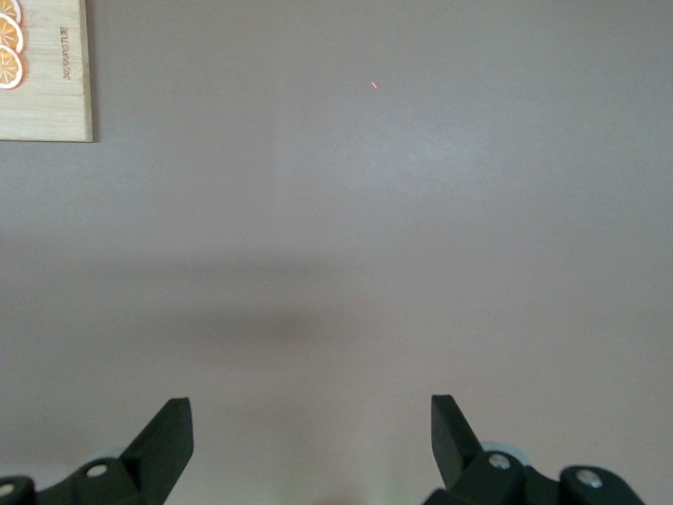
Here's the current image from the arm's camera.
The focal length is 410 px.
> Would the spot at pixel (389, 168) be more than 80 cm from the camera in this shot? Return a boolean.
False
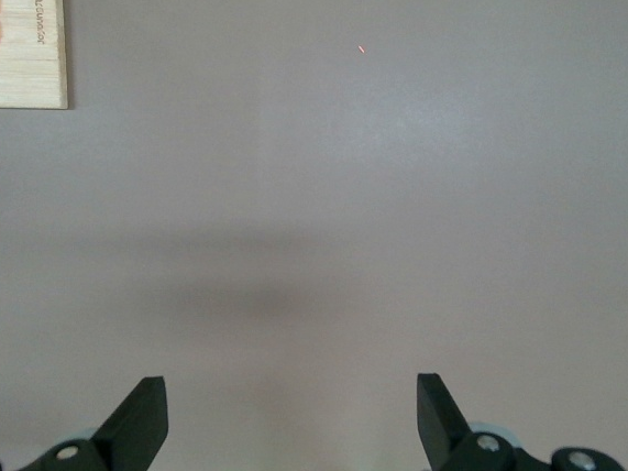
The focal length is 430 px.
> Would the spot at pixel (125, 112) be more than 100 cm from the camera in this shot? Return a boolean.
False
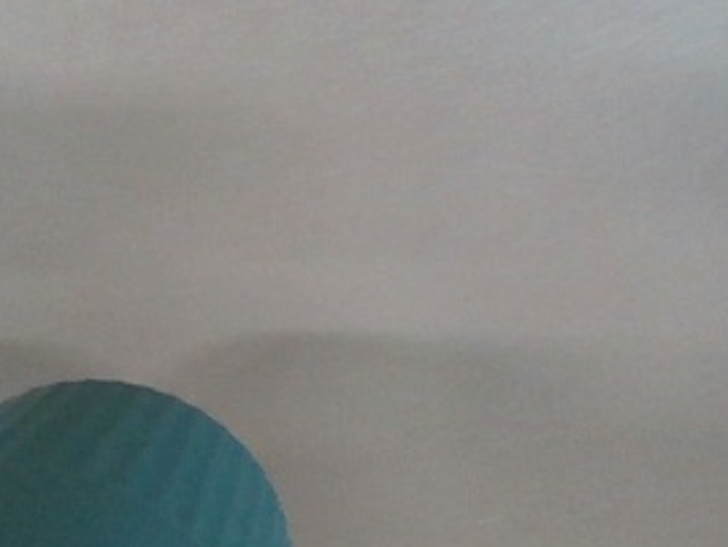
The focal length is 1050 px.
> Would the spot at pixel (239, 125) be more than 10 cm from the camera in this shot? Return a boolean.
True
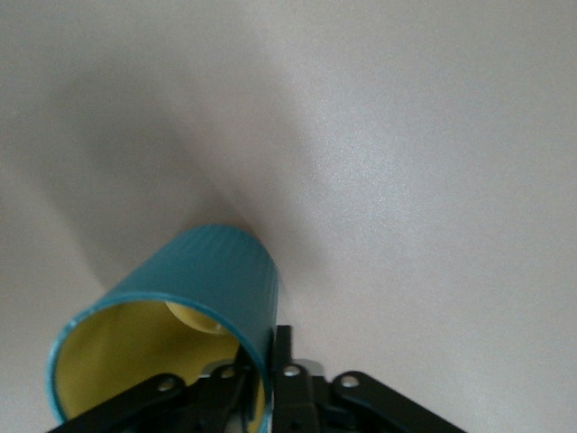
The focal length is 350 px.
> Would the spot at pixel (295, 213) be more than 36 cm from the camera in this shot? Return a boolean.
False
